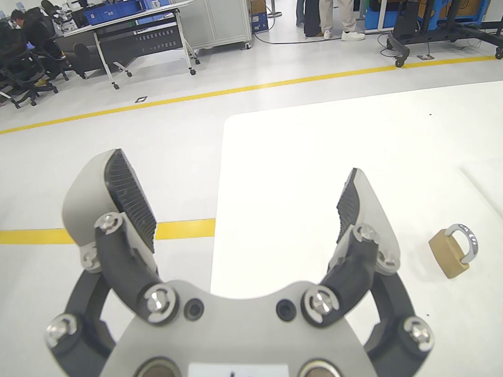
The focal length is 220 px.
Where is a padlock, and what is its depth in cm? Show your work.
Location: (448, 259)
Endpoints: (443, 229), (468, 268)
Size in pixels = √((468 − 443)² + (268 − 229)²) = 46 px
Physical size ≈ 4.3 cm
Depth = focal length × physical size ÷ size in pixels = 220 × 4.3 ÷ 46 = 20.6 cm
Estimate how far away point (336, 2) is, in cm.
324.1
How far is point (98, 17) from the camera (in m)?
2.29
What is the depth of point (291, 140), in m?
0.42
